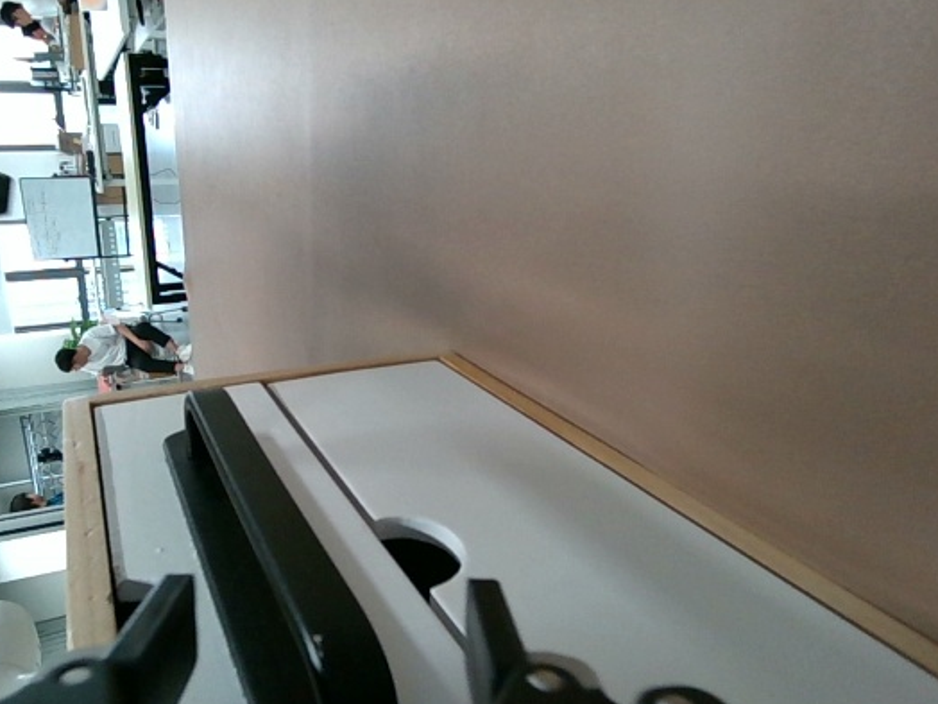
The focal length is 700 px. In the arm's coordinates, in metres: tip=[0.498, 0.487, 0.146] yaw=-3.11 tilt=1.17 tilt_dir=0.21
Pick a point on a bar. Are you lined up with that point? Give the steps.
Bar: pixel (276, 552)
Where the gripper would land if it went straight down: (760, 491)
Offset right in the image ≈ 0.002 m
Offset up in the image ≈ 0.020 m (as if seen from straight overhead; perspective puts the point's pixel below the landing spot)
Image right, in the arm's axes = (cos(yaw), sin(yaw)) = (cos(-3.11), sin(-3.11)) = (-1.000, -0.032)
Image up, in the arm's axes = (-sin(yaw), cos(yaw)) = (0.032, -1.000)
Move = offset right * image right + offset up * image up = 0.002 * (-1.000, -0.032) + 0.020 * (0.032, -1.000) = (-0.001, -0.020) m
Target = tip + move = (0.498, 0.487) + (-0.001, -0.020) = (0.497, 0.467) m
Distance to move = sqrt((-0.001)^2 + (-0.020)^2) = 0.02002 m
Lined up (within 0.02 m)? 0.02002 >= 0.02, so no
